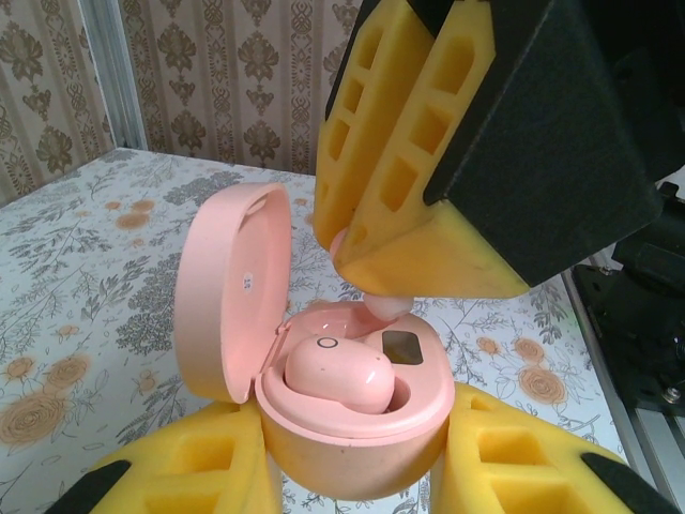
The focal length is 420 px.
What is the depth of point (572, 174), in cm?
7.3
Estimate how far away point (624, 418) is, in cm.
33.5
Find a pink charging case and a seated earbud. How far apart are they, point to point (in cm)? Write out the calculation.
Pink charging case: pixel (346, 454), depth ≈ 6.8 cm
Seated earbud: pixel (346, 372), depth ≈ 7.5 cm
Offset across the image ≈ 1.2 cm
Depth offset = 7.5 - 6.8 = 0.7 cm
Distance = √(offset across the image² + depth offset²) = √(1.2² + 0.7²) = 1.4 cm
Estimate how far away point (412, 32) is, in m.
0.094
